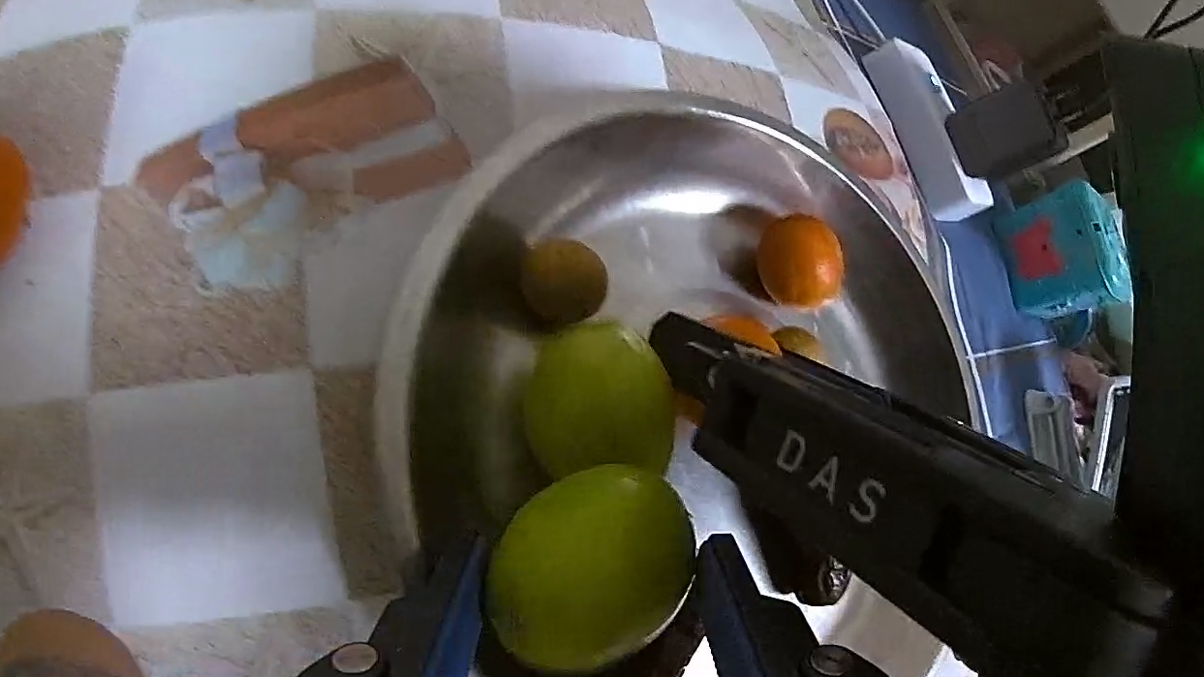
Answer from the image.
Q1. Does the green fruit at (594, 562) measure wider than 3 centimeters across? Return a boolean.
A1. true

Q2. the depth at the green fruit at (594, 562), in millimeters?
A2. 103

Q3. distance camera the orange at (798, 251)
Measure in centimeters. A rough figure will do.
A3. 19

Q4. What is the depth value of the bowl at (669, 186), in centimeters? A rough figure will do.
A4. 19

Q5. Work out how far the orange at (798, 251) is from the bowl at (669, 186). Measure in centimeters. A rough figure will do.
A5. 5

